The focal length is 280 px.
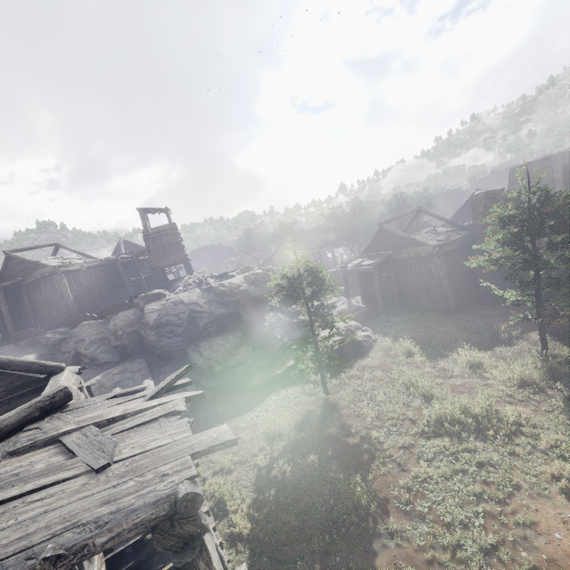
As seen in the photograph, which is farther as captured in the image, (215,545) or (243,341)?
(243,341)

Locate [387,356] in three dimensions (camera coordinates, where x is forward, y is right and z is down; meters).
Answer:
(17.69, 6.38, 4.45)

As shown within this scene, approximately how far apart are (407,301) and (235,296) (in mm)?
15429

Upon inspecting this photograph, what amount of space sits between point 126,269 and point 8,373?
2782 cm

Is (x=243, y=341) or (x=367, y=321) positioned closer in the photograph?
(x=243, y=341)

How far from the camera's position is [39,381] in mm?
9789

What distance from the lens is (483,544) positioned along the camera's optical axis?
7.01 metres

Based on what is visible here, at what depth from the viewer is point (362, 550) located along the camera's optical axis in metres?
7.56

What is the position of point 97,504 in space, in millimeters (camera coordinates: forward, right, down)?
(3490, -2296, 2689)

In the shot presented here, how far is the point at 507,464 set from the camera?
29.5 ft

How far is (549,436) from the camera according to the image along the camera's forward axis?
31.6ft

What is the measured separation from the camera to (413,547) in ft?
24.2

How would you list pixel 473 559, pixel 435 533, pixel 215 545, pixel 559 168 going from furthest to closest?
1. pixel 559 168
2. pixel 435 533
3. pixel 473 559
4. pixel 215 545

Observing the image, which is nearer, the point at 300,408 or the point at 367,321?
the point at 300,408

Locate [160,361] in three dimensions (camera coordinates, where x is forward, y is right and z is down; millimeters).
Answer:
(20391, -8889, 5448)

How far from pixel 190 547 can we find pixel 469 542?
7.42 metres

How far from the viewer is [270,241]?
202ft

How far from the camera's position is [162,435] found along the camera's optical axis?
15.9 ft

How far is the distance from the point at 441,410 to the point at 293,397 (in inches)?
282

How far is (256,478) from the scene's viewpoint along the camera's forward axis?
10.7 meters

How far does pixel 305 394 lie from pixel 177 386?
32.9ft

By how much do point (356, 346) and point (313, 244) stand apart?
165 ft

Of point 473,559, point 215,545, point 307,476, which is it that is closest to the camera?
point 215,545
